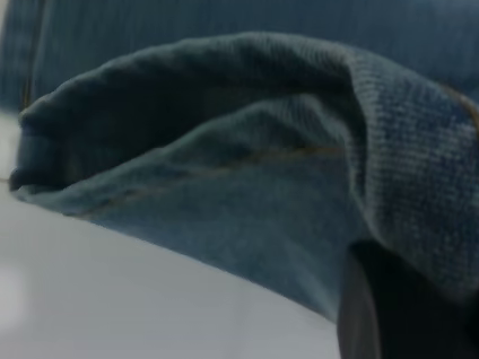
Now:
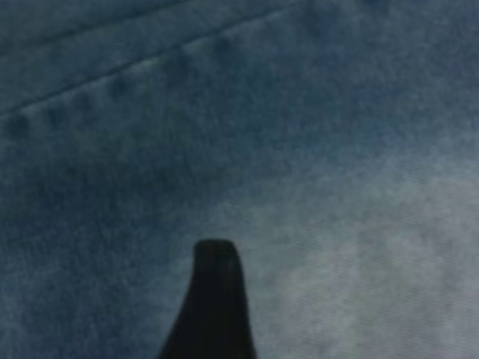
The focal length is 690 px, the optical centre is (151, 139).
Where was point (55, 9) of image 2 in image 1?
out of view
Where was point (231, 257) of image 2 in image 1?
on the gripper
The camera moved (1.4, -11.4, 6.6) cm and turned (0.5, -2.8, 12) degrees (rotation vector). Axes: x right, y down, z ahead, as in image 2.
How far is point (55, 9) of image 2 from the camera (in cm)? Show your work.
Same point in image 1: out of view, so can't triangulate
Estimated depth ≈ 24.3 cm
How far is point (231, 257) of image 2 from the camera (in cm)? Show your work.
Same point in image 1: it moves with the camera, so can't triangulate
Estimated depth ≈ 11.9 cm
